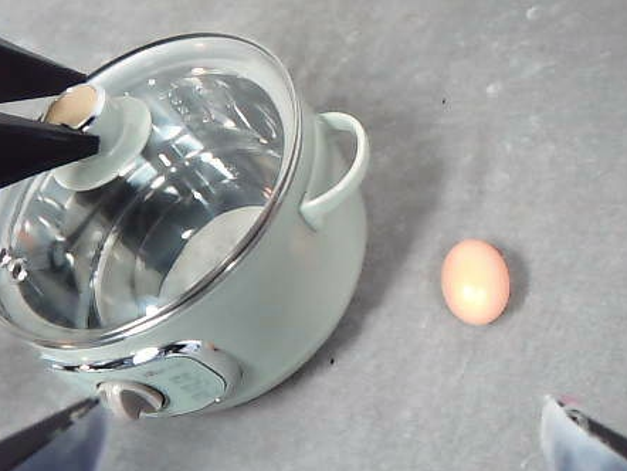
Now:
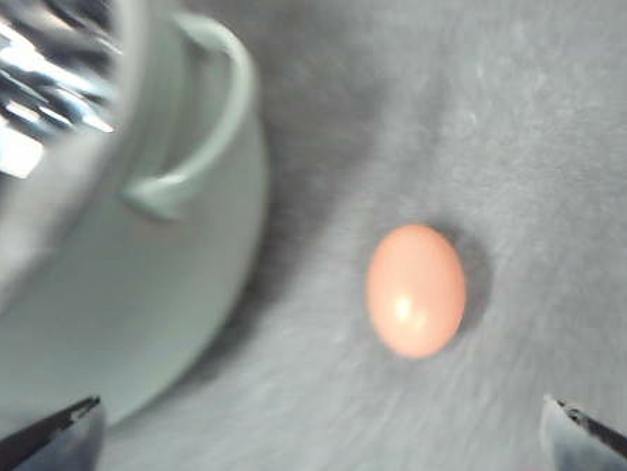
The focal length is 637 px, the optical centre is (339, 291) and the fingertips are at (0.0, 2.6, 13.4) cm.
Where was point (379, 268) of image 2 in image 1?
[449, 268]
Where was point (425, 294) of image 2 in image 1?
[483, 282]
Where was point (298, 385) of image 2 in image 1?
[396, 359]
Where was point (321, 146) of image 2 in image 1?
[401, 205]
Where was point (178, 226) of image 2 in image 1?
[322, 235]
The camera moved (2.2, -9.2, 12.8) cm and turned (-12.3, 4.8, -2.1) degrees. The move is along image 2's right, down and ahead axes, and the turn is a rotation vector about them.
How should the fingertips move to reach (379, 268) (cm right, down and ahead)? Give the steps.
Match in image 1: (449, 268)
Lens distortion: small
With the camera's turn undone = (449, 268) rotated by (12.3, -4.8, 2.1) degrees = (400, 132)
Shift in y = 132 - 268 = -136 px
Pixels from centre = 132 - 291 = -159 px
Depth = (focal length × move down - pixels from centre × move ahead) / shift = (637 × (-9.2) - (-159) × 12.8) / (-136) = (-5860.4 - (-2035.2)) / (-136) = -3825.2 / (-136) = 28.1 cm
Right of the camera = (x - centre x) × depth / focal length = (379 - 339) × 28.1 / 637 = 1.8 cm
Down from the camera = (y - centre y) × depth / focal length = (268 - 291) × 28.1 / 637 = -1.0 cm
From the fingertips = (right, down, depth) - fingertips = (1.8, -1.0, 28.1) - (0.0, 2.6, 13.4) = (1.8, -3.6, 14.7) cm
Would closing now pinch that exact spot? no
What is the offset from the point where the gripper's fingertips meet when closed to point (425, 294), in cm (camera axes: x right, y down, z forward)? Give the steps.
Match in image 1: (483, 282)
Lens distortion: small
With the camera's turn undone = (483, 282) rotated by (12.3, -4.8, 2.1) degrees = (433, 148)
Shift in y = 148 - 294 = -146 px
Pixels from centre = 148 - 291 = -143 px
Depth = (focal length × move down - pixels from centre × move ahead) / shift = (637 × (-9.2) - (-143) × 12.8) / (-146) = (-5860.4 - (-1830.4)) / (-146) = -4030 / (-146) = 27.6 cm
Right of the camera = (x - centre x) × depth / focal length = (425 - 339) × 27.6 / 637 = 3.7 cm
Down from the camera = (y - centre y) × depth / focal length = (294 - 291) × 27.6 / 637 = 0.1 cm
From the fingertips = (right, down, depth) - fingertips = (3.7, 0.1, 27.6) - (0.0, 2.6, 13.4) = (3.7, -2.5, 14.2) cm
Would closing now pinch that exact spot? no
